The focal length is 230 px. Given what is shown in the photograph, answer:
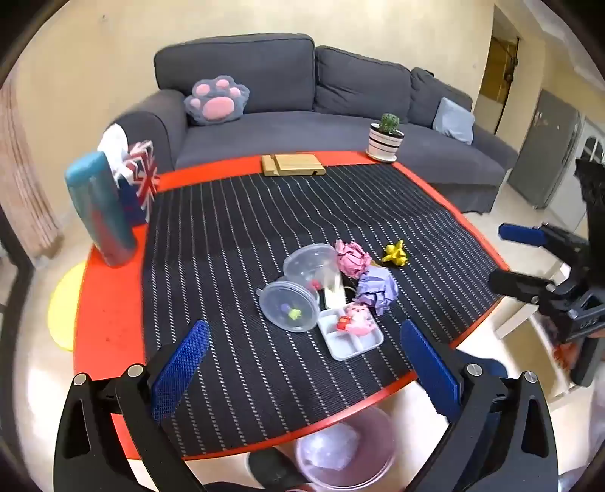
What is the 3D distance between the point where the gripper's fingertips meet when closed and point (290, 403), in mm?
112

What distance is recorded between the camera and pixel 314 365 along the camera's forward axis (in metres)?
0.210

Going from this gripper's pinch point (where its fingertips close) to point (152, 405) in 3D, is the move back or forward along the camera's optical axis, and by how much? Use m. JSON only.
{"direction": "back", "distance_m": 0.078}

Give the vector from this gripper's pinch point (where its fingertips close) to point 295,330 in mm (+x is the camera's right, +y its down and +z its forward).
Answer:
(-9, 41, 100)

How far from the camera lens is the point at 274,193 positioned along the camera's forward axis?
15.90 inches

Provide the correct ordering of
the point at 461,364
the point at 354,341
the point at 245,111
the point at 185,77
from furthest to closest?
the point at 245,111 → the point at 185,77 → the point at 354,341 → the point at 461,364

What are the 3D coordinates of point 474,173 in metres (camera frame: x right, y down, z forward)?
(1.017, -0.496, 1.052)

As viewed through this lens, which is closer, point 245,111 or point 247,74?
point 247,74

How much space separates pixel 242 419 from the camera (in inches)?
6.50

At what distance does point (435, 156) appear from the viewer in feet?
2.937

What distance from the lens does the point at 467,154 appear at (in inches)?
39.85

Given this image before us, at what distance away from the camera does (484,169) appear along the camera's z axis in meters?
1.065

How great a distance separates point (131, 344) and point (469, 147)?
1.899 meters

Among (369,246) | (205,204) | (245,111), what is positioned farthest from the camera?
(245,111)

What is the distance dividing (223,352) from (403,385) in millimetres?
187

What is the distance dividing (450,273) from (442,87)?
1589 mm

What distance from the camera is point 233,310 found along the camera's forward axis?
9.53 inches

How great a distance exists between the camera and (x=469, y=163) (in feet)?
3.251

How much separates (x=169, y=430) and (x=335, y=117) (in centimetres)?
125.6

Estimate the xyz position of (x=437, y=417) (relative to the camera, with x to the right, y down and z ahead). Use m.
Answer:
(0.432, 0.525, 0.530)

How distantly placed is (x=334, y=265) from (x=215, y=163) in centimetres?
38.6

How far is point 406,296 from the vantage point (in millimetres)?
278

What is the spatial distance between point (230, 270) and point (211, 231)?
83 millimetres

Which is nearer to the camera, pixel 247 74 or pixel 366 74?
pixel 247 74

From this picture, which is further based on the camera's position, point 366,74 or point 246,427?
point 366,74

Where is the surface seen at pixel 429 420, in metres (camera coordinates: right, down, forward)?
(0.400, 0.526, 0.525)

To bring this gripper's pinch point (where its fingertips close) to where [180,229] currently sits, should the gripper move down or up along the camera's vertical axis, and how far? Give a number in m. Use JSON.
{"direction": "up", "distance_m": 0.076}
